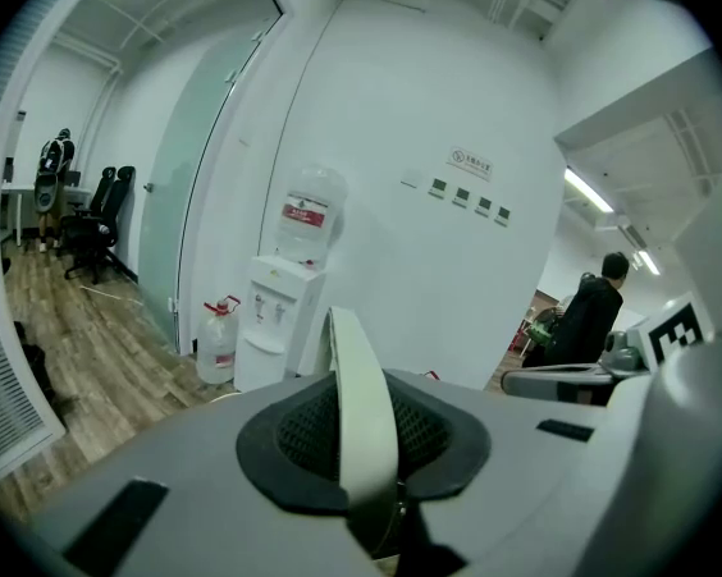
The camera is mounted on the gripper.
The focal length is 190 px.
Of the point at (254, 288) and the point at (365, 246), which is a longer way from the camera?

point at (365, 246)

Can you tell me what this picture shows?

It is a wide-angle view of a white-walled office with a wood-look floor, a water dispenser, a frosted glass door, chairs and a few people, with part of a grey device in the foreground.

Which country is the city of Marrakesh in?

Marrakesh is in Morocco.

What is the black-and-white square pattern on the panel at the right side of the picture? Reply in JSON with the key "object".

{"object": "fiducial marker"}

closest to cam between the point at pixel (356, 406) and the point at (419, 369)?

point at pixel (356, 406)

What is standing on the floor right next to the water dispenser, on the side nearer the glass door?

A clear plastic jug

